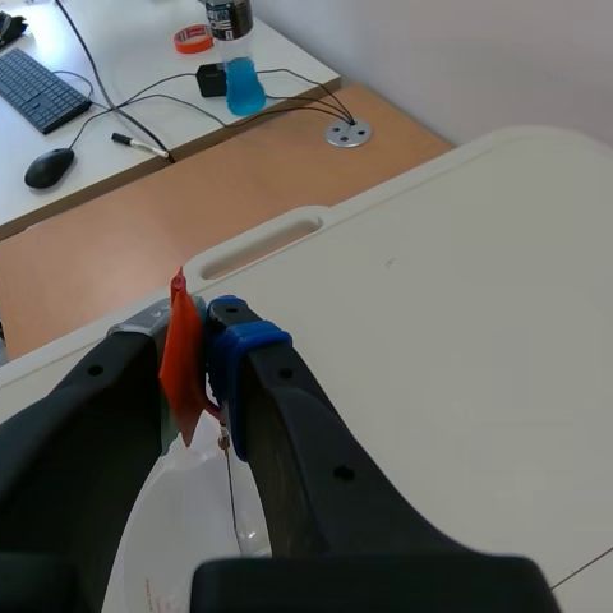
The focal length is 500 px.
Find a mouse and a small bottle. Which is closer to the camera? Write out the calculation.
Mouse: at (46, 171), depth: about 83.4 cm
Small bottle: at (222, 22), depth: about 74.4 cm
Depths: 74.4 < 83.4
Answer: small bottle
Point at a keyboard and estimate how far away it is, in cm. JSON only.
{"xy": [49, 102], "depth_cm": 98.9}
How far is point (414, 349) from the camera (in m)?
0.312
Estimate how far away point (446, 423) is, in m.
0.281
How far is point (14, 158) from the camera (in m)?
0.912
